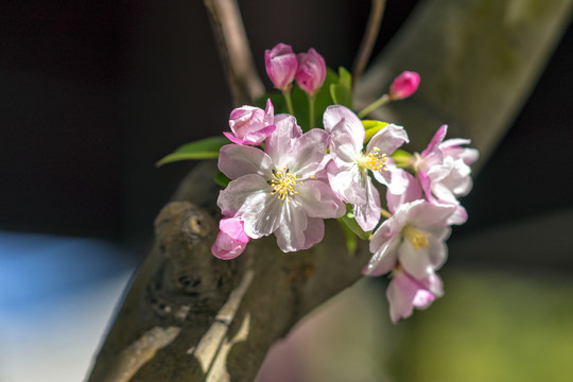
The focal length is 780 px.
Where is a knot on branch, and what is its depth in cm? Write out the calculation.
Pixel: (189, 262)
Edge pixels: (183, 202), (194, 313)
Span in pixels = sqrt((194 - 183)^2 + (313 - 202)^2) = 112 px
Real span: about 3.7 cm
Depth = focal length * real span / span in pixels = 780 * 3.7 / 112 = 25.8 cm
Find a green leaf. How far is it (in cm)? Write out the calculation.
Pixel: (196, 151)
Edge pixels: (155, 163), (228, 141)
Span in pixels = sqrt((228 - 155)^2 + (163 - 141)^2) = 76 px
Real span: about 2.6 cm
Depth = focal length * real span / span in pixels = 780 * 2.6 / 76 = 26.7 cm
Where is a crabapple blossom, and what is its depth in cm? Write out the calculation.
Pixel: (280, 186)
Edge pixels: (275, 117), (302, 248)
Span in pixels = sqrt((302 - 275)^2 + (248 - 117)^2) = 134 px
Real span: about 3.9 cm
Depth = focal length * real span / span in pixels = 780 * 3.9 / 134 = 22.7 cm
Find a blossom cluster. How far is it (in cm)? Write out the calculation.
Pixel: (340, 181)
Edge pixels: (225, 133), (448, 230)
Span in pixels = sqrt((448 - 225)^2 + (230 - 133)^2) = 243 px
Real span: about 7.2 cm
Depth = focal length * real span / span in pixels = 780 * 7.2 / 243 = 23.1 cm
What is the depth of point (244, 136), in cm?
22.6
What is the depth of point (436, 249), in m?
0.263
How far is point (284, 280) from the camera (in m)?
0.282
